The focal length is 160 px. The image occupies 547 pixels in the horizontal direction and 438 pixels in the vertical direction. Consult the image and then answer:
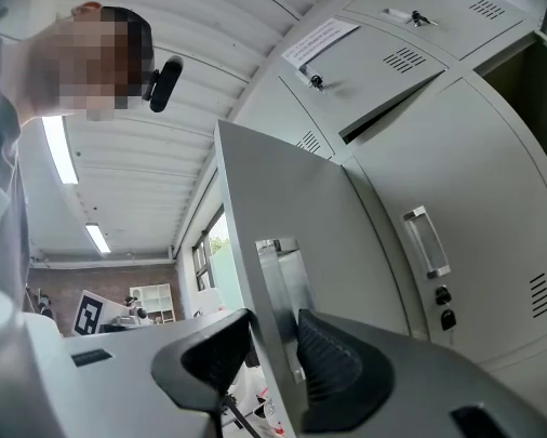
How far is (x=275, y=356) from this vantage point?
0.290 ft

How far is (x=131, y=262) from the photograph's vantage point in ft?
10.911

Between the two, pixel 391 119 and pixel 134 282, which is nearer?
pixel 391 119

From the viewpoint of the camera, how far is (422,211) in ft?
0.642

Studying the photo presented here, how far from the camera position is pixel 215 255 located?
273.6 centimetres

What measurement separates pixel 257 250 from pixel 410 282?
0.262 m

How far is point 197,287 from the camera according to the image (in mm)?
3334

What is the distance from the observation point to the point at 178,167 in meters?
1.982

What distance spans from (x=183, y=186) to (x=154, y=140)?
2.967 feet

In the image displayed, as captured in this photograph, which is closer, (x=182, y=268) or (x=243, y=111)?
(x=243, y=111)

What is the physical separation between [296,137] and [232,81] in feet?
4.792

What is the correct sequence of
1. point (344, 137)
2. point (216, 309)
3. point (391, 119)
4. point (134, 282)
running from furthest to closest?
point (134, 282) → point (216, 309) → point (344, 137) → point (391, 119)

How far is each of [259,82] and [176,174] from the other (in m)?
1.613

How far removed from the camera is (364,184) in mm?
274

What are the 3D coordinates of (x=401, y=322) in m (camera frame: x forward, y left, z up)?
(0.182, -0.197, -0.156)

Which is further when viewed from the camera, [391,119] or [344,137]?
[344,137]

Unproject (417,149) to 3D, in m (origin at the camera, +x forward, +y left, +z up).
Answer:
(0.202, -0.230, 0.116)

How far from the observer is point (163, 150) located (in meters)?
1.679

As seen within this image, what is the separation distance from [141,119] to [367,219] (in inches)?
80.52

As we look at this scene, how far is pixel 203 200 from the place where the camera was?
7.705 ft

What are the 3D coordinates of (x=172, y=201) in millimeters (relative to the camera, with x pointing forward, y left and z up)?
(2535, 1718, 313)

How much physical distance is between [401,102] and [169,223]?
3.720 meters

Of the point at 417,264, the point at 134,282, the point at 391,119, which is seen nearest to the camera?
the point at 417,264
